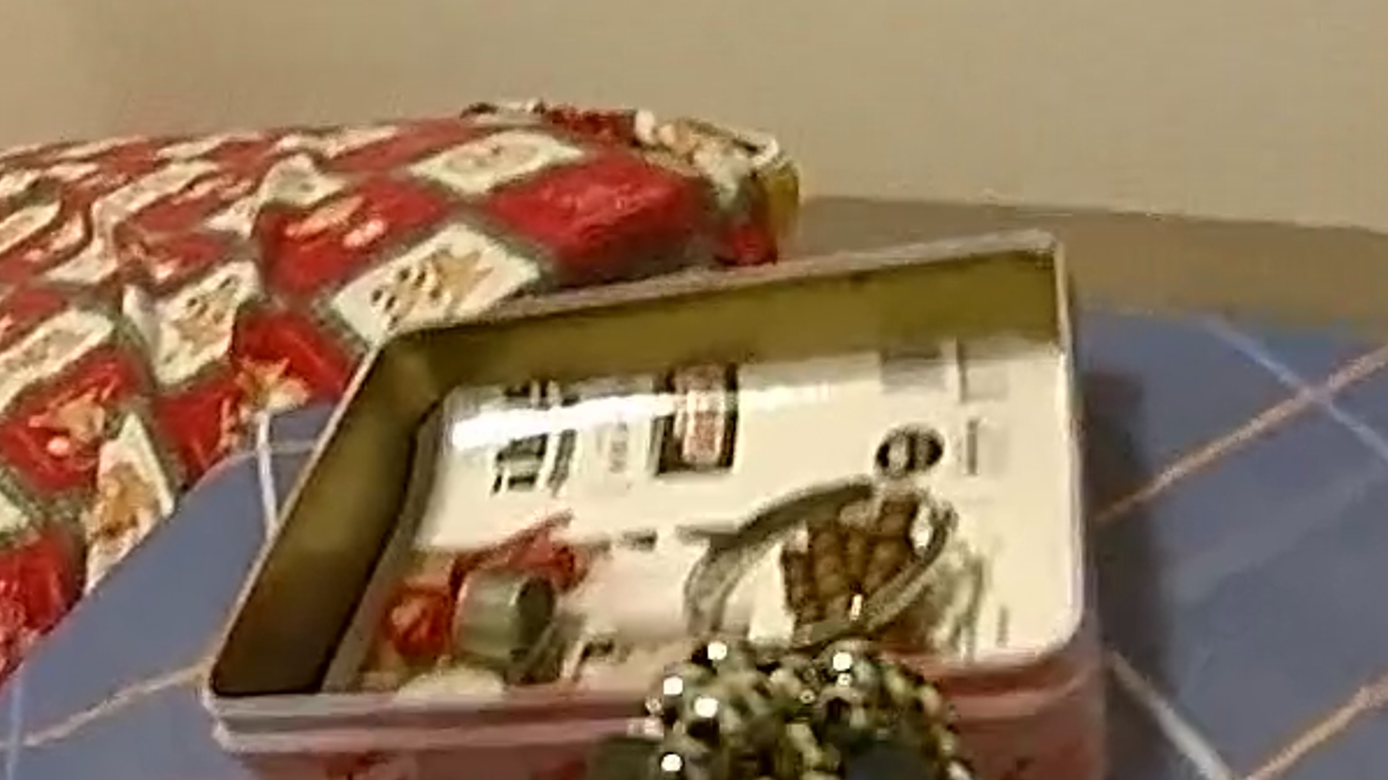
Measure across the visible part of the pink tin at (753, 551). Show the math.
Physical size: about 20.8 cm
Edge pixels: (242, 596), (1086, 523)
Size in pixels = sqrt((1086 - 242)^2 + (596 - 523)^2) = 847 px
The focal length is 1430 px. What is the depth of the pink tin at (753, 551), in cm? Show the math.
Distance from the camera = focal length * physical size / size in pixels = 1430 * 20.8 / 847 = 35.1 cm
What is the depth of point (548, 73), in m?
1.807
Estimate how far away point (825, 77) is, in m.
1.603
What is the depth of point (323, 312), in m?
0.571
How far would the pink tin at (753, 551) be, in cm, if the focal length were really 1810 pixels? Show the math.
Distance from the camera = focal length * physical size / size in pixels = 1810 * 20.8 / 847 = 44.4 cm
